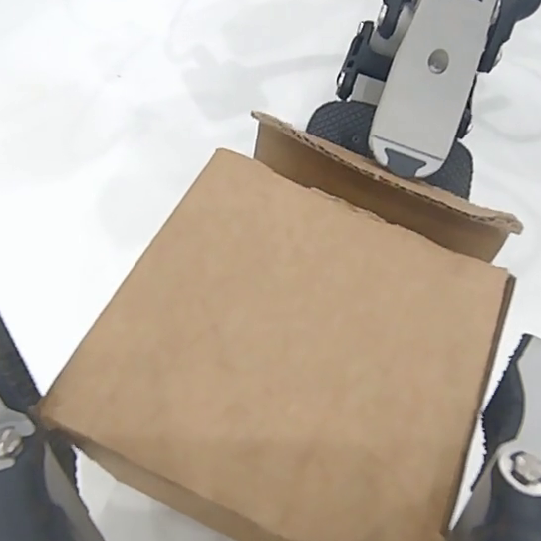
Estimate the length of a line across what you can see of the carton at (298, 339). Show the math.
Physical size ≈ 8.5 cm
Edges: (139, 258), (475, 429)
Size in the image = sqrt((475 - 139)^2 + (429 - 258)^2) = 377 px
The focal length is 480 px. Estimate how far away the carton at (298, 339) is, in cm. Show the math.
Depth = focal length * physical size / size in the image = 480 * 8.5 / 377 = 10.8 cm
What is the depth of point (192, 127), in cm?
23.9
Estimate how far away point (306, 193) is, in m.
0.124
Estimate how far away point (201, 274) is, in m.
0.111
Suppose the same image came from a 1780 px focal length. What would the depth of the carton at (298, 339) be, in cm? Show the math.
Depth = focal length * physical size / size in the image = 1780 * 8.5 / 377 = 40.1 cm
